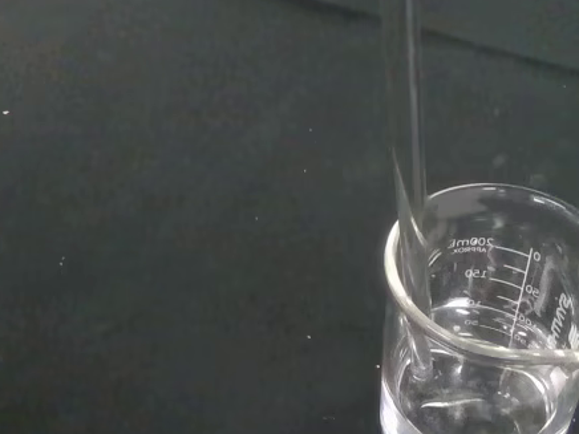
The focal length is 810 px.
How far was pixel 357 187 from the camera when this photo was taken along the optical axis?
41.3cm

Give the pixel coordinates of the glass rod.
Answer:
[401,71]

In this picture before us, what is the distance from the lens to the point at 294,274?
374 millimetres

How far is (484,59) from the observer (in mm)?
483

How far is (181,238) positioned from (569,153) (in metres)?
0.203

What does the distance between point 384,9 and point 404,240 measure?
0.300 m

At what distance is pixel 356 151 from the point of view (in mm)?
431

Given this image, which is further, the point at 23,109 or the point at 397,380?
the point at 23,109

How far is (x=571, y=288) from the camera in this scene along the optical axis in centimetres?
26.5

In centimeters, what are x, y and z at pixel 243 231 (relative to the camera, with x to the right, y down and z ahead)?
(-2.2, 0.7, 39.5)

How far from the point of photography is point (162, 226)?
0.399 metres

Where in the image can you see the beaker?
(497, 349)

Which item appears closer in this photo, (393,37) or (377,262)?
(377,262)

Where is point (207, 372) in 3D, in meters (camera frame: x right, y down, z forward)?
(-0.034, 0.065, 0.340)

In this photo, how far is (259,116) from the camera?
0.456m

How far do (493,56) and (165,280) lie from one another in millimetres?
243

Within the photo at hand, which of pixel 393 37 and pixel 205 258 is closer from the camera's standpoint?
pixel 205 258

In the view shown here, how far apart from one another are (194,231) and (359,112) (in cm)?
12.3

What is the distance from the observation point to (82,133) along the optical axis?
451 millimetres
